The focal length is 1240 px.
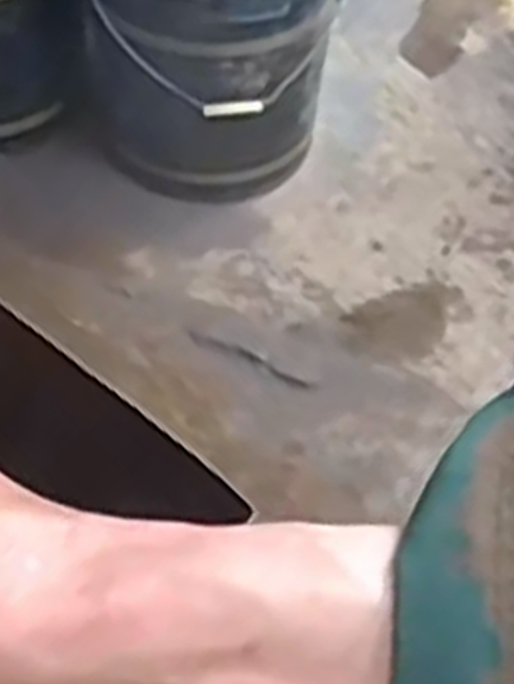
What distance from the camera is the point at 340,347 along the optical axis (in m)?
1.69

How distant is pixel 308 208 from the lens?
189.7cm

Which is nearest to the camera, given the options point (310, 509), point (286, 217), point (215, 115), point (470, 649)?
point (470, 649)

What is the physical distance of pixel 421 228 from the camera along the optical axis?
6.152ft

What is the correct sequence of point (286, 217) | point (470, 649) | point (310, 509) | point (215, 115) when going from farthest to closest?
point (286, 217) → point (215, 115) → point (310, 509) → point (470, 649)

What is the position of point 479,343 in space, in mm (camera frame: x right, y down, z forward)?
(296, 4, 1684)

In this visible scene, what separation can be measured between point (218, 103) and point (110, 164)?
1.185ft

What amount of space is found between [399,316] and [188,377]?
304 millimetres

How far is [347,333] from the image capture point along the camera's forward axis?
170.8cm

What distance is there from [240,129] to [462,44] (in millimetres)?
608

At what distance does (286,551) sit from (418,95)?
188.3cm

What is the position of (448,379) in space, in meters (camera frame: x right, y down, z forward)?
(0.252, 0.050, 1.654)

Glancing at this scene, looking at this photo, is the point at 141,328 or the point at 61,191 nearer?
the point at 141,328

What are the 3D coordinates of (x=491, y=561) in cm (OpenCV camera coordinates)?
(5.2, 4.9, 27.7)

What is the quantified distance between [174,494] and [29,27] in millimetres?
1531

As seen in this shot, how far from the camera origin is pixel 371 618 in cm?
28.0

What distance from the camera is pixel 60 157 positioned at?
2.00m

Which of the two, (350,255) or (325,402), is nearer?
(325,402)

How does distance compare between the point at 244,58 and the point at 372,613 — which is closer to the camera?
the point at 372,613

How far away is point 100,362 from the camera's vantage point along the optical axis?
166.6 centimetres

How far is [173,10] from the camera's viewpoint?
1.60 m

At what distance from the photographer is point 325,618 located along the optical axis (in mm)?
278

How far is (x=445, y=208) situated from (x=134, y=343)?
0.54 meters
